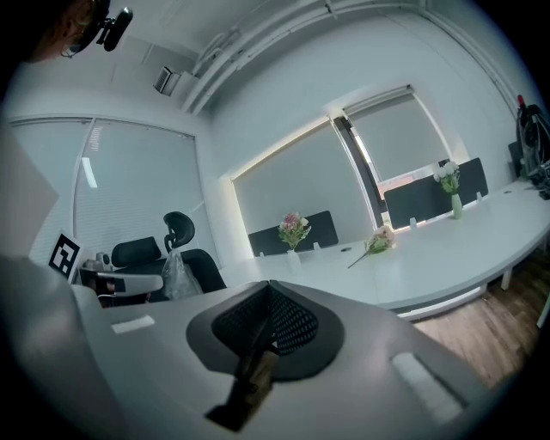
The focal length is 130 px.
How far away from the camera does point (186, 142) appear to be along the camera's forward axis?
1204 millimetres

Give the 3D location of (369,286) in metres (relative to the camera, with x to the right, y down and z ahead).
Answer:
(0.284, 0.206, 0.308)

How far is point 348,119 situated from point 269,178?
88.9cm

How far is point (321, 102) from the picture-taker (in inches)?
30.28

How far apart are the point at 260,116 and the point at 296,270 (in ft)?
4.435

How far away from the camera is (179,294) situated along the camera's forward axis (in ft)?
1.578

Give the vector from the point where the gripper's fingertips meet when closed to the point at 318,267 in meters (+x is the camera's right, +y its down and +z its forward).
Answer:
(0.225, 0.193, 0.485)

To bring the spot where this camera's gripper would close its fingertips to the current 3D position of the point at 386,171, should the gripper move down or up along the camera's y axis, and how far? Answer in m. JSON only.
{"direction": "up", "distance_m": 0.389}

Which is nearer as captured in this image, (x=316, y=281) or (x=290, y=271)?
(x=316, y=281)

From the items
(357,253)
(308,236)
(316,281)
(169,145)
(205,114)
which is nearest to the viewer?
(316,281)

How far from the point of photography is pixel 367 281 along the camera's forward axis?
33.6 centimetres

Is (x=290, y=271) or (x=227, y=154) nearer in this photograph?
(x=290, y=271)

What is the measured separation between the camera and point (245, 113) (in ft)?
3.855

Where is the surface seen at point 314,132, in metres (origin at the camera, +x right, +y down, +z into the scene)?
(0.345, -0.723, 0.968)

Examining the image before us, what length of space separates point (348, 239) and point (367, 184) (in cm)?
45.2

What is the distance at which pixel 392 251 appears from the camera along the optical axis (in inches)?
16.95

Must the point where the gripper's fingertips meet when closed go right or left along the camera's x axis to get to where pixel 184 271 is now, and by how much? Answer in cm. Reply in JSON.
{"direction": "left", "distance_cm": 41.4}

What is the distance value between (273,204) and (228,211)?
54.6 cm

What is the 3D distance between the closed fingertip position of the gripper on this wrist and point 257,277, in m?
0.677

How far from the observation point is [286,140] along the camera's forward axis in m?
1.104

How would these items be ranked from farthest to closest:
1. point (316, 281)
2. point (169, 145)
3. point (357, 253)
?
point (169, 145) > point (357, 253) > point (316, 281)

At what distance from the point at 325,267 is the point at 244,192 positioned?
1183 mm

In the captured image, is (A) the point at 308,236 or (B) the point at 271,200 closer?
(A) the point at 308,236

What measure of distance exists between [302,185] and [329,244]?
21.16 inches

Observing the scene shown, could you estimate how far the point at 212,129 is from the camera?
1502mm

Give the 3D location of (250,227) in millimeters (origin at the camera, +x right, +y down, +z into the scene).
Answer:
(-263, 113, 1451)

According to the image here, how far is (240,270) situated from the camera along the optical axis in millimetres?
960
